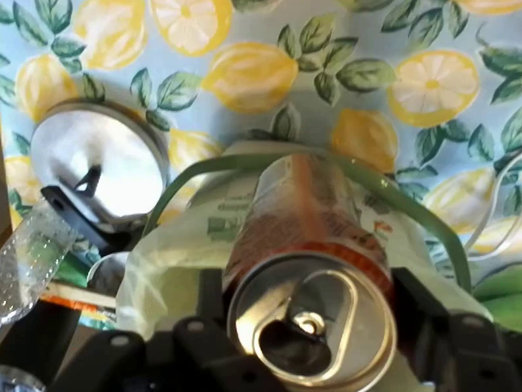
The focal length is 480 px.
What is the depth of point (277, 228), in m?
0.162
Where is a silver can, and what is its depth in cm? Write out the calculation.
Pixel: (310, 320)
Opposite edges: (253, 268), (381, 377)
Size in the image = sqrt((381 - 253)^2 + (377 - 268)^2) = 168 px
Physical size ≈ 5.1 cm
Distance = focal length * physical size / size in the image = 480 * 5.1 / 168 = 14.6 cm
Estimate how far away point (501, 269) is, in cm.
56.9
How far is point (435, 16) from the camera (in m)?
0.402
